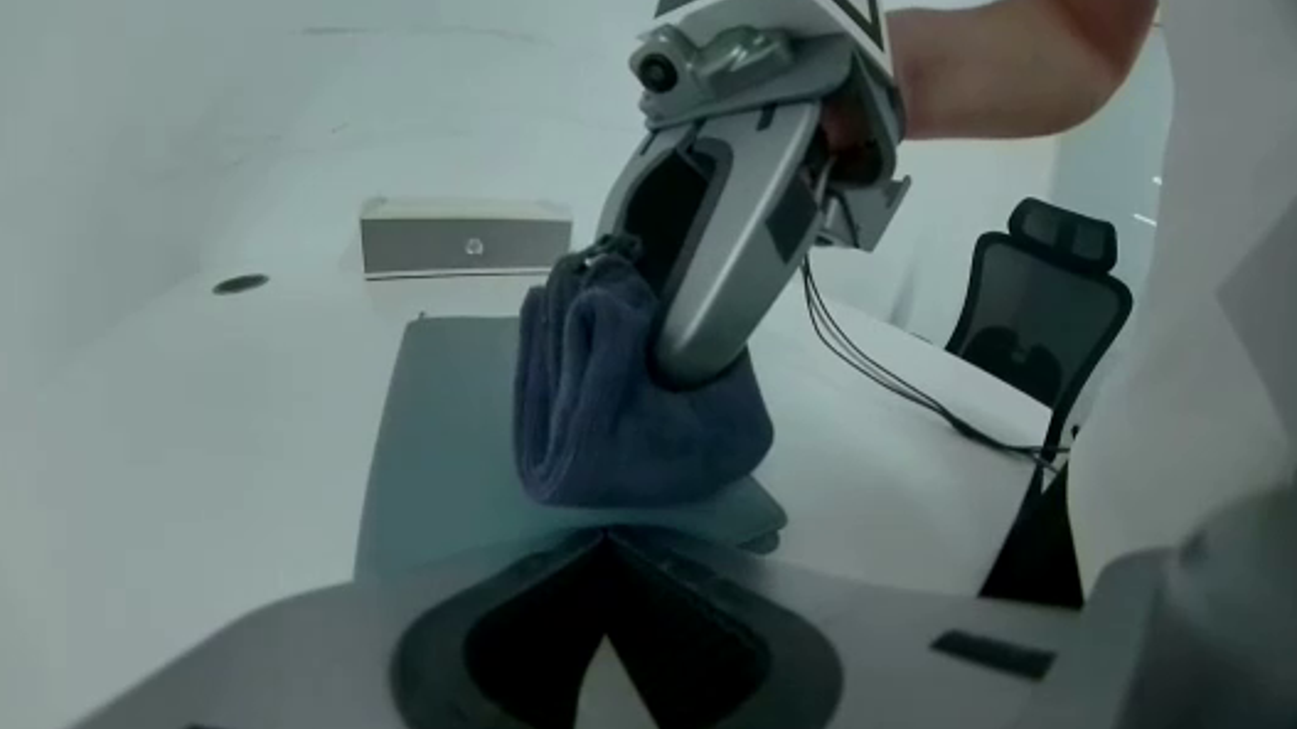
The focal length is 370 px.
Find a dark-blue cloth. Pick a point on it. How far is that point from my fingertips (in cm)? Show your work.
Where the fingertips would meet: at (624, 519), depth ≈ 11.0 cm
Dark-blue cloth: at (601, 437), depth ≈ 9.6 cm
Forward = object depth - fingertip depth = 9.6 - 11.0 = -1.4 cm
Right of the fingertips ≈ -0.7 cm
Down from the fingertips ≈ -3.0 cm
Total distance = sqrt(forward^2 + right^2 + down^2) = sqrt((-1.4)^2 + (-0.7)^2 + (-3.0)^2) = 3.4 cm
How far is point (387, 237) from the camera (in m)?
0.36
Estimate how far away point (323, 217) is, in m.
0.43
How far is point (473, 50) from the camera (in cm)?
41.4
